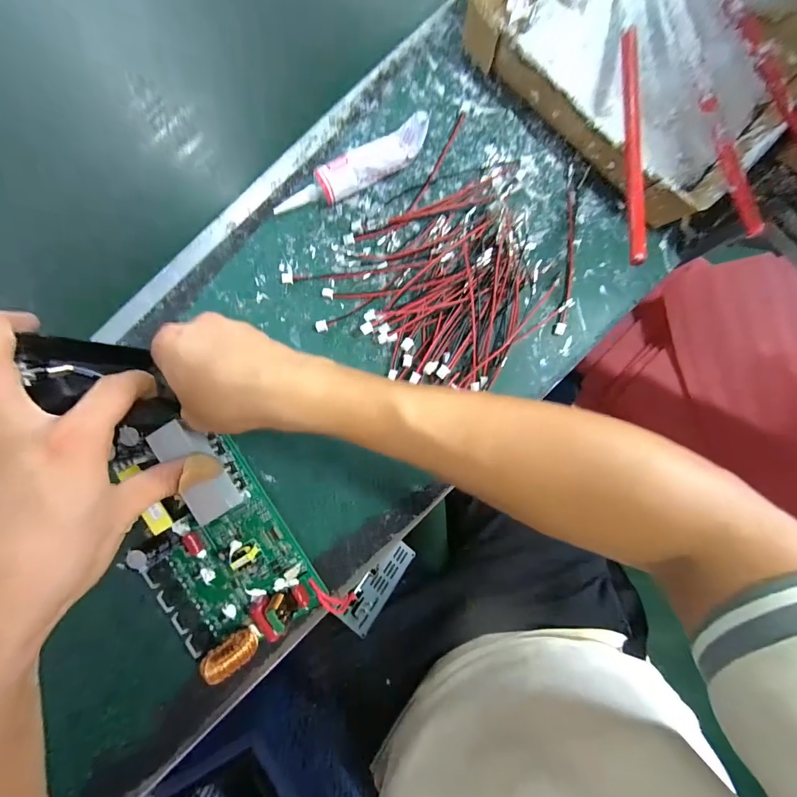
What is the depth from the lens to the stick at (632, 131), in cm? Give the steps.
Edge pixels: (628, 28), (638, 265)
Real size across the view ≈ 17.0 cm
Size in pixels = sqrt((638 - 628)^2 + (265 - 28)^2) = 237 px
Focal length ≈ 380 px
Depth = focal length * real size / size in pixels = 380 * 17.0 / 237 = 27.3 cm
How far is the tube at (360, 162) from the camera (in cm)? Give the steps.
Edge pixels: (274, 214), (428, 127)
Real size across the view ≈ 13.7 cm
Size in pixels = sqrt((428 - 274)^2 + (214 - 127)^2) = 177 px
Depth = focal length * real size / size in pixels = 380 * 13.7 / 177 = 29.4 cm
